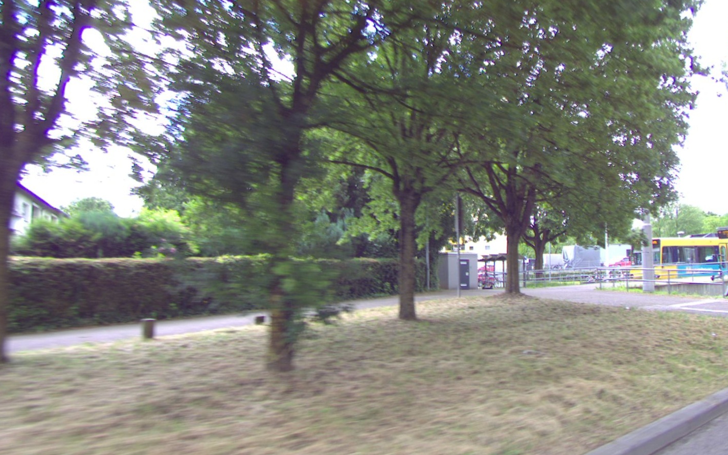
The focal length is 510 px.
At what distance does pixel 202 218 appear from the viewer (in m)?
4.83

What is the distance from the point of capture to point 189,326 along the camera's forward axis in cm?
1093

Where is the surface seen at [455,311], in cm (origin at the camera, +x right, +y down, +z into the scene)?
(202, 178, 1113)

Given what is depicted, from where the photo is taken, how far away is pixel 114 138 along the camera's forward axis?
9.16m

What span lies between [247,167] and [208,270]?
1033 millimetres

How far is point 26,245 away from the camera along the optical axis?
12653mm

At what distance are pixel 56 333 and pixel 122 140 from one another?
158 inches

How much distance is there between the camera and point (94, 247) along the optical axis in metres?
13.6

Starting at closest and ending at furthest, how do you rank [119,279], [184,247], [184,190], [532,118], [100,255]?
[532,118], [184,190], [184,247], [119,279], [100,255]

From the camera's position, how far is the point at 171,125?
4.21 metres

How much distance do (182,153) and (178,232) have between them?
34.7 inches

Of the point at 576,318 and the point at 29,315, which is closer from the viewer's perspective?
the point at 576,318

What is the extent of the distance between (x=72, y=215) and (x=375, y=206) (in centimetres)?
823

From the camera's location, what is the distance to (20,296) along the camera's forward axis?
35.7 ft

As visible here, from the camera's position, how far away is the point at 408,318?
957 centimetres

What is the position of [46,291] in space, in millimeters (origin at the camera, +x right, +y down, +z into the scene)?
(-6942, 1357, 11243)

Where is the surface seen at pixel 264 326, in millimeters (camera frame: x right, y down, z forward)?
(-1856, 1787, 9494)

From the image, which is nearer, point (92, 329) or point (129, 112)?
point (129, 112)

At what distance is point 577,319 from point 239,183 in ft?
24.5

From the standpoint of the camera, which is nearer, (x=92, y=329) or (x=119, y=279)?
(x=92, y=329)

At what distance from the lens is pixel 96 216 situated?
1415 cm

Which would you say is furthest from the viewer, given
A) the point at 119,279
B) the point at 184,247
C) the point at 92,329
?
the point at 119,279

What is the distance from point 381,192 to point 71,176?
22.0 ft
